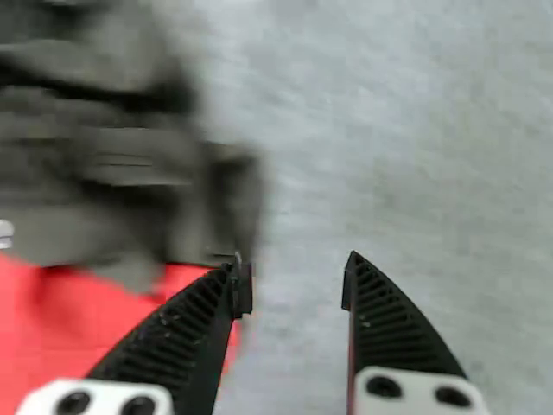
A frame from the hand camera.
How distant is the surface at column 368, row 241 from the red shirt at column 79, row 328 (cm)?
A straight line from the red shirt at column 79, row 328 to the surface at column 368, row 241 would be 15.9 cm long.

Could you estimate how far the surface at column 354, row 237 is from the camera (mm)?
The distance between the lens and the surface at column 354, row 237 is 209 mm.

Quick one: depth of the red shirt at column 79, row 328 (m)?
Looking through the camera, the red shirt at column 79, row 328 is about 0.207 m away.

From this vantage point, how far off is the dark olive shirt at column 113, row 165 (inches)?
The dark olive shirt at column 113, row 165 sits 7.6 in from the camera.

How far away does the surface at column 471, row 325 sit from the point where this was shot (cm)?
The z-distance from the camera to the surface at column 471, row 325 is 21.2 cm.

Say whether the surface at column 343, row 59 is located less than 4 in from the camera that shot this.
no

